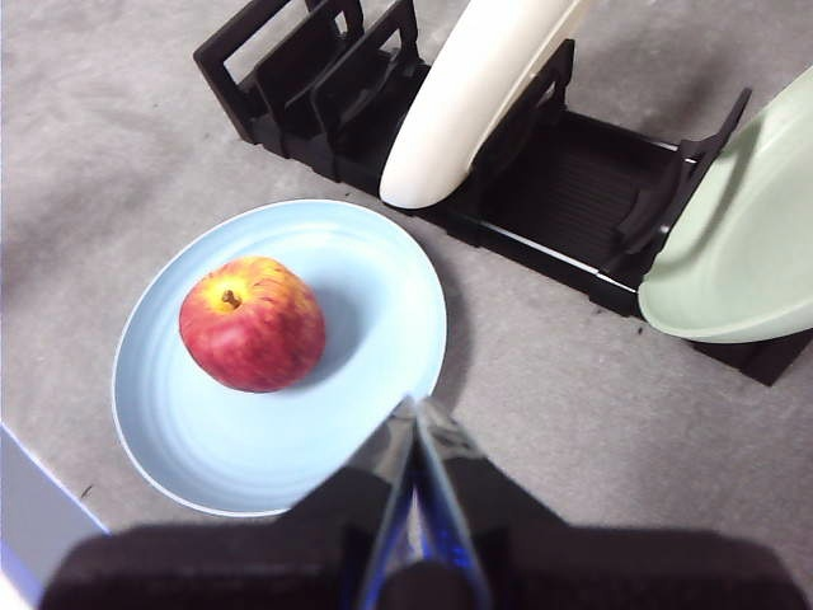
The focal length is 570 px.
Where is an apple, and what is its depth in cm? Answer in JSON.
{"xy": [249, 320], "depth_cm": 28.5}
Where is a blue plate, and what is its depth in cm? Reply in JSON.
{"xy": [226, 451], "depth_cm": 32.4}
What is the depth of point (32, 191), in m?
0.468
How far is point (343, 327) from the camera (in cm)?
35.3
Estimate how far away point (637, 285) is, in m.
0.306
